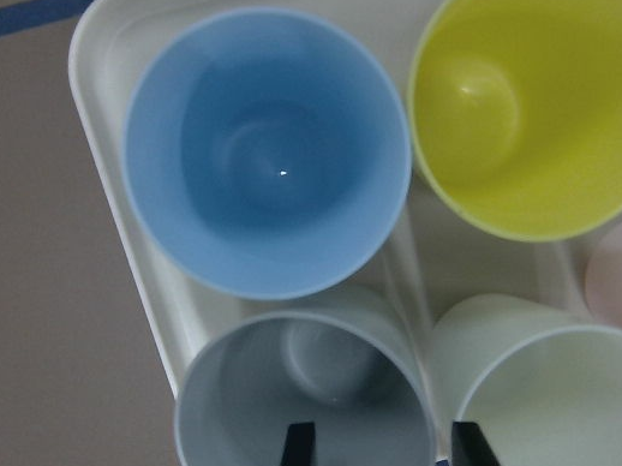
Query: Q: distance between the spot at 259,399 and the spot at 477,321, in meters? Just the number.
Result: 0.089
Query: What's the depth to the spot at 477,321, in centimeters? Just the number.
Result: 20.0
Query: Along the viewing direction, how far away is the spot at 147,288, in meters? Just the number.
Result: 0.232
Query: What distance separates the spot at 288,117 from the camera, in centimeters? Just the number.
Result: 22.4
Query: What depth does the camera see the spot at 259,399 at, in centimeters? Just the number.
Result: 21.7
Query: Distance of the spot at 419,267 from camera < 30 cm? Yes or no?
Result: Yes
